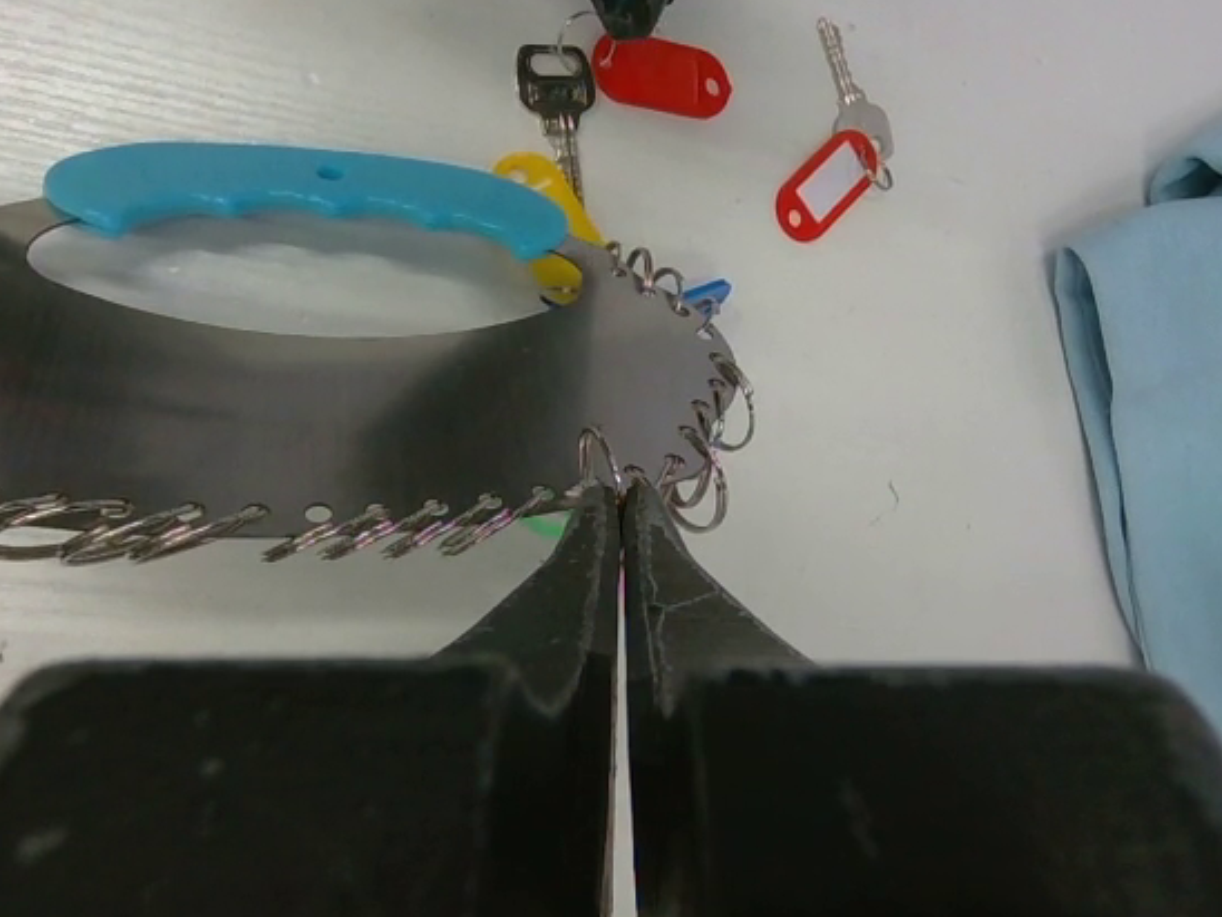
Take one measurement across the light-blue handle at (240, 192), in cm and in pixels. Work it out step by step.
Actual size ≈ 11.3 cm
Endpoints: (43, 181), (559, 212)
Size in the image = √((559 - 43)² + (212 - 181)²) = 517 px
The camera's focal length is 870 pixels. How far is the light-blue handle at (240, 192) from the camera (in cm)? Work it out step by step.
Distance = focal length · actual size / size in the image = 870 · 11.3 / 517 = 19.0 cm
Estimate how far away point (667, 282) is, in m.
0.269
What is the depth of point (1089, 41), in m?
0.367
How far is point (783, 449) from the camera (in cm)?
29.1
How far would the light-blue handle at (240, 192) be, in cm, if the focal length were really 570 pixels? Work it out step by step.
Distance = focal length · actual size / size in the image = 570 · 11.3 / 517 = 12.5 cm
